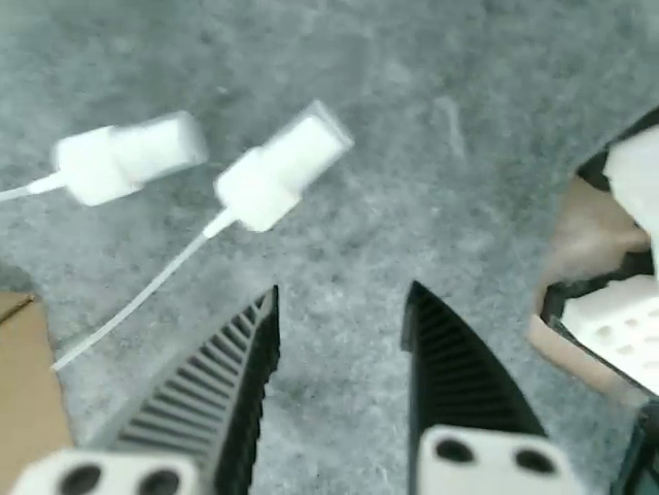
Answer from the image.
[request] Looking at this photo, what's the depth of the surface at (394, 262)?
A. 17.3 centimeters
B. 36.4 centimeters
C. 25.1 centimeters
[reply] A. 17.3 centimeters
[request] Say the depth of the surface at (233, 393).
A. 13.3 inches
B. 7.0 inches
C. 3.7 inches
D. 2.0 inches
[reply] C. 3.7 inches
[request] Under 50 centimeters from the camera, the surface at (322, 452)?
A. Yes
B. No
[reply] A. Yes
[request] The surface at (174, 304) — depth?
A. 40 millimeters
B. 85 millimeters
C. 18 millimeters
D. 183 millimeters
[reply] D. 183 millimeters
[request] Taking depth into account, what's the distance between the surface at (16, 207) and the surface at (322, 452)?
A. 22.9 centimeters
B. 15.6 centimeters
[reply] B. 15.6 centimeters
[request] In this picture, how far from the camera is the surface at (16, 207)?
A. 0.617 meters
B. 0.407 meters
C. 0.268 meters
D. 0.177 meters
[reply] D. 0.177 meters
